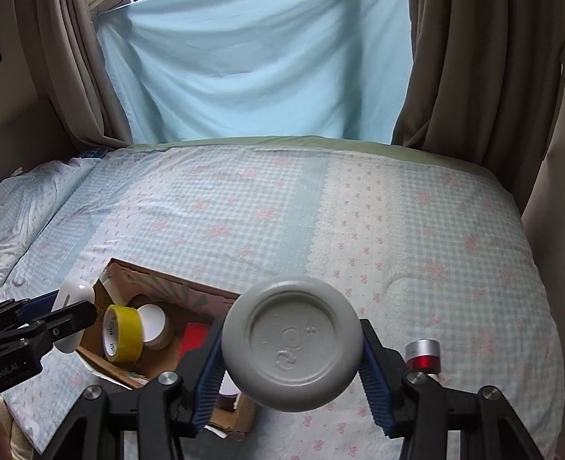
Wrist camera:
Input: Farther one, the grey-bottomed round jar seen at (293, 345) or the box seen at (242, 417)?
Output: The box
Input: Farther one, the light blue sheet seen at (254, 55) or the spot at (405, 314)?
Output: The light blue sheet seen at (254, 55)
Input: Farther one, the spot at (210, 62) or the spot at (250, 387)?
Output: The spot at (210, 62)
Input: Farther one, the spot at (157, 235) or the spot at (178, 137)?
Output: The spot at (178, 137)
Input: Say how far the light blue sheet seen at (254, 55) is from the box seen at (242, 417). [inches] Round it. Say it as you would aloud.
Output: Forty inches
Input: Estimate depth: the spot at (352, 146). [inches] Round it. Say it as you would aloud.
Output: Twenty-eight inches
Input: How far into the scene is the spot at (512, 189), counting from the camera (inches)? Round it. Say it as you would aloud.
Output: Twenty-four inches
